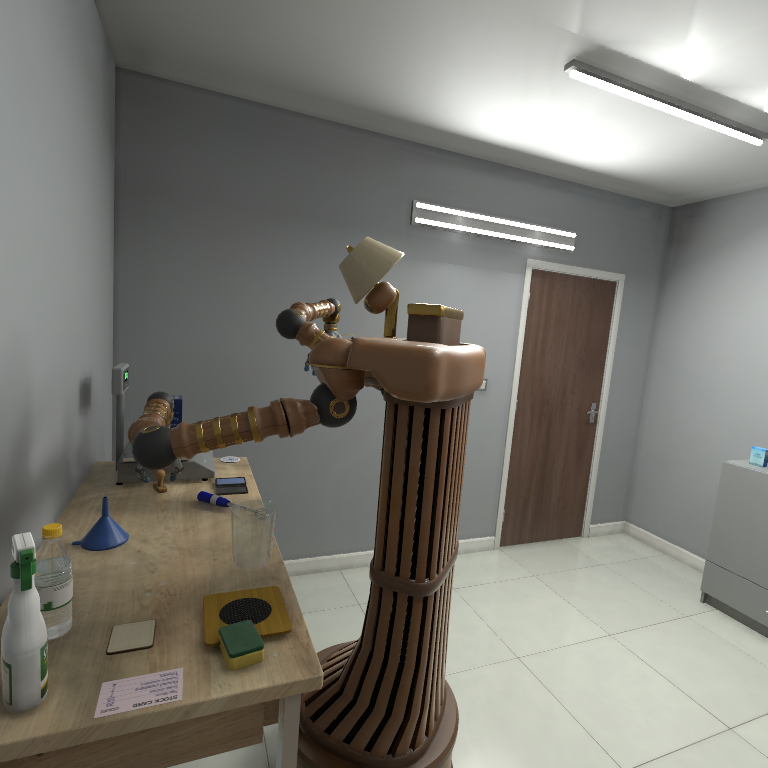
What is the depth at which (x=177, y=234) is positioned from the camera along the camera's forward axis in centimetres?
230.0

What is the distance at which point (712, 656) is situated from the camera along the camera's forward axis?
2.355 meters

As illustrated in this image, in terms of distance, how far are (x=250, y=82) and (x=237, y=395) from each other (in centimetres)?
152.1

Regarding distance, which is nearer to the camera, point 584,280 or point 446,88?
point 446,88

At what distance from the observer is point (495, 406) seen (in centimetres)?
317.2

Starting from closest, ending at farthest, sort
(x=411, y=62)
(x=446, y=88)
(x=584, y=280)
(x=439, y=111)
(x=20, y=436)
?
(x=20, y=436) → (x=411, y=62) → (x=446, y=88) → (x=439, y=111) → (x=584, y=280)

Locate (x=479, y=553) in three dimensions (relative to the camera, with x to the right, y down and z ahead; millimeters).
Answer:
(672, 1193, 3260)

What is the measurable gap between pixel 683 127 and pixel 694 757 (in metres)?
2.726

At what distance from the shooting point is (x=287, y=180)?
8.061ft

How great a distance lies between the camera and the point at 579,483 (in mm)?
3575

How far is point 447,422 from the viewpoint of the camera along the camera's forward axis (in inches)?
48.80

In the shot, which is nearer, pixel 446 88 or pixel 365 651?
pixel 365 651

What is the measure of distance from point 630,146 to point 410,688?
9.092ft

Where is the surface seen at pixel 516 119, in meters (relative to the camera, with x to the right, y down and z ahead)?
(0.661, -1.319, 2.310)

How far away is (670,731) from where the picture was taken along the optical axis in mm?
1871

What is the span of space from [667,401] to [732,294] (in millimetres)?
859

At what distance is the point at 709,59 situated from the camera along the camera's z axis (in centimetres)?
171.5

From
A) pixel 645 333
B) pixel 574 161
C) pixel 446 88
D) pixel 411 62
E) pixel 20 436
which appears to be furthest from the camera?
pixel 645 333

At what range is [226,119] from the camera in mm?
2308

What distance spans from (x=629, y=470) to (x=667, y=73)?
2.868 m

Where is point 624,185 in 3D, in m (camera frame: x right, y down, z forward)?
(1.626, -1.342, 3.132)

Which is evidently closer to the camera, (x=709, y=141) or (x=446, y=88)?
(x=446, y=88)

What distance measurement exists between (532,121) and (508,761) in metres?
2.773
